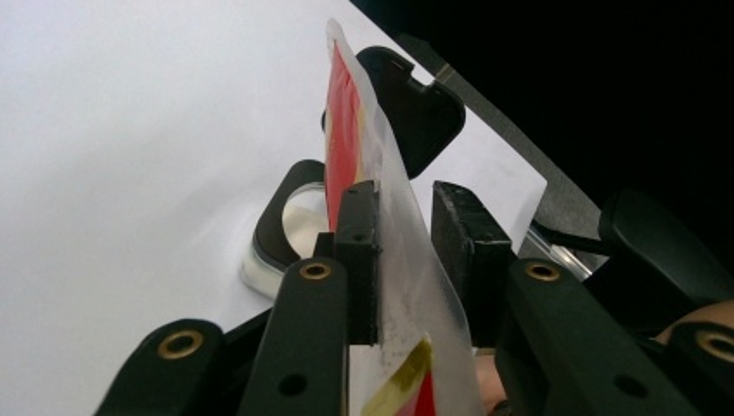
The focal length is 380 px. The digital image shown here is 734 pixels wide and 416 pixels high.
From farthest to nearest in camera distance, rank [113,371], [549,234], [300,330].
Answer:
[549,234] → [113,371] → [300,330]

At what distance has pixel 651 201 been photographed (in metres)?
0.372

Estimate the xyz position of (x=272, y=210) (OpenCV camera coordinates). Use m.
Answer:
(-0.055, 0.001, 0.220)

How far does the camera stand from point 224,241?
0.921ft

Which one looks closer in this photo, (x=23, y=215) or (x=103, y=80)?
(x=23, y=215)

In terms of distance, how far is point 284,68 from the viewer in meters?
0.367

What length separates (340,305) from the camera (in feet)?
0.215

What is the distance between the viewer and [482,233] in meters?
0.083

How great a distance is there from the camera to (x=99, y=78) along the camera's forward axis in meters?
0.289

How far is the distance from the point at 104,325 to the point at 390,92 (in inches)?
8.82

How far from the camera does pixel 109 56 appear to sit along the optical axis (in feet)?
0.982

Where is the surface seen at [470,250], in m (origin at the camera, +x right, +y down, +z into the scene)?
(0.022, 0.009, 0.080)

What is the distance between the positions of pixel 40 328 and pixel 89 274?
37 millimetres

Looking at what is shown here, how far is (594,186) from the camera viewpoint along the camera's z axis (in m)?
1.107

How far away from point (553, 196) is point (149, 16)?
1461 millimetres

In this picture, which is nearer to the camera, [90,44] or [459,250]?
[459,250]

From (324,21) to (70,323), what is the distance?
35.9 cm
